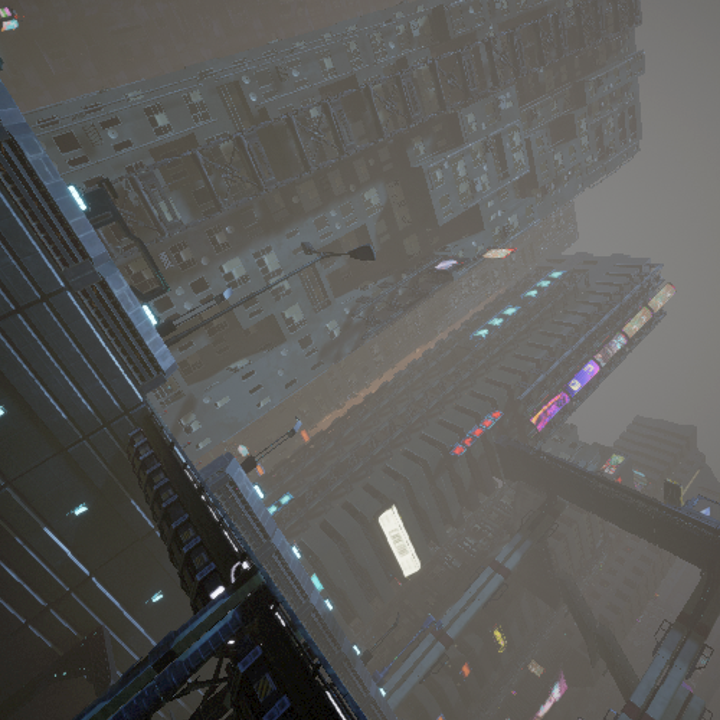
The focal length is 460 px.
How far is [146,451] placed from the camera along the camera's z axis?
1950 centimetres

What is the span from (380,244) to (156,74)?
1579 inches

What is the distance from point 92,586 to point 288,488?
3390 centimetres

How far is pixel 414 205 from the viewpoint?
45.4 m

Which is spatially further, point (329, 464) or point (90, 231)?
point (329, 464)

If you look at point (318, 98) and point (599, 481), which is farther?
point (599, 481)

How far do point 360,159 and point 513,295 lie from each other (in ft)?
144

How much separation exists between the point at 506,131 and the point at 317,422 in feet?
163

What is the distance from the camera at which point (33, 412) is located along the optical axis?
1940 centimetres

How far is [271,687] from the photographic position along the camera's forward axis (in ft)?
31.7

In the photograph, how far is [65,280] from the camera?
19172mm

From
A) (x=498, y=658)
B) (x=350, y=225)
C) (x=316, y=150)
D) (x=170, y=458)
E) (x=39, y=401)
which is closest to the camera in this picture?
(x=170, y=458)

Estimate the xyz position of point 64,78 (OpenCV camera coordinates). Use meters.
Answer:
(-35.04, -33.46, 53.02)

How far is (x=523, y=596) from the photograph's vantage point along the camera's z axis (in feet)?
217

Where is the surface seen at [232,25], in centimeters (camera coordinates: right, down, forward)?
(-1750, -4615, 6085)

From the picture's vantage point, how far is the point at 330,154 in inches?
1493

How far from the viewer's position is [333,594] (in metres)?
49.7

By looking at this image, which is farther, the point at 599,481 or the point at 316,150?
the point at 599,481

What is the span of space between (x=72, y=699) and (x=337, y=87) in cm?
4550

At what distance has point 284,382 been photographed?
138ft

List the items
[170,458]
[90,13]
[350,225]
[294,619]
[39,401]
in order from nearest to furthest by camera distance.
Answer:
[294,619] < [170,458] < [39,401] < [350,225] < [90,13]

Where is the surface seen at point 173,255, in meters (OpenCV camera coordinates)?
(-13.95, -7.90, 34.25)

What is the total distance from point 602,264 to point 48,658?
80.9 meters
